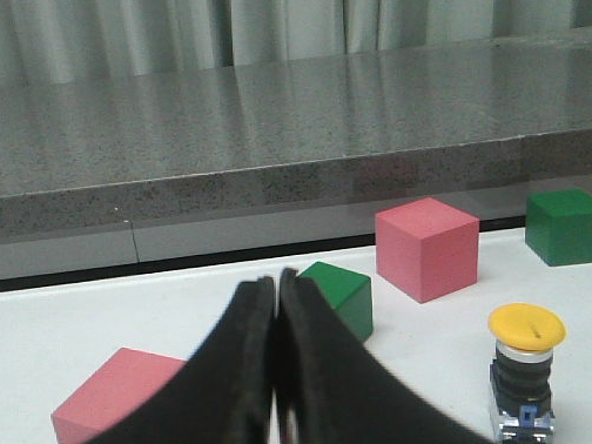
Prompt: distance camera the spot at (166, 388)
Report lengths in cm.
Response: 7.4cm.

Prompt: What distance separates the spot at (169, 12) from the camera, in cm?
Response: 105.4cm.

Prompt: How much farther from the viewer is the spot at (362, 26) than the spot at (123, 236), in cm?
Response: 54.0cm.

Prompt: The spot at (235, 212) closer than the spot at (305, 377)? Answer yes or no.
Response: No.

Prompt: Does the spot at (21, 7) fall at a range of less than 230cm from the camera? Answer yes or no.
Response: Yes.

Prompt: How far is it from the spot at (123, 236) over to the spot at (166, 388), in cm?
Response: 48.9cm.

